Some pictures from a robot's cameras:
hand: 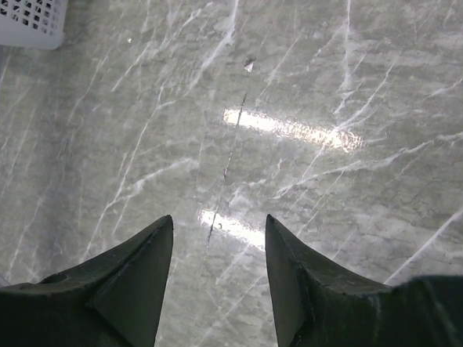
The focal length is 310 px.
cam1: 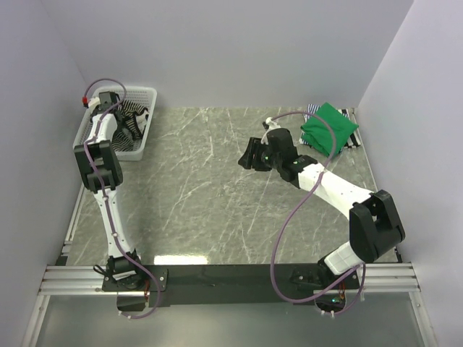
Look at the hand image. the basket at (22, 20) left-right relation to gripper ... Left
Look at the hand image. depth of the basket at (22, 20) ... 14.9 inches
